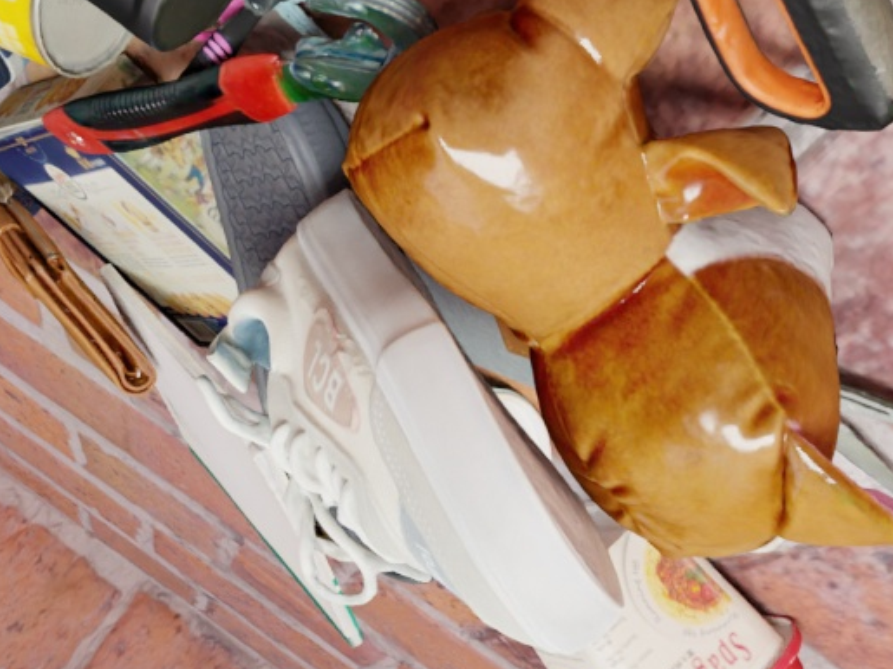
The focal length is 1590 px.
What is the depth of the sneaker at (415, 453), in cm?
52.1
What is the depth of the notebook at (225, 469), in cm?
85.7
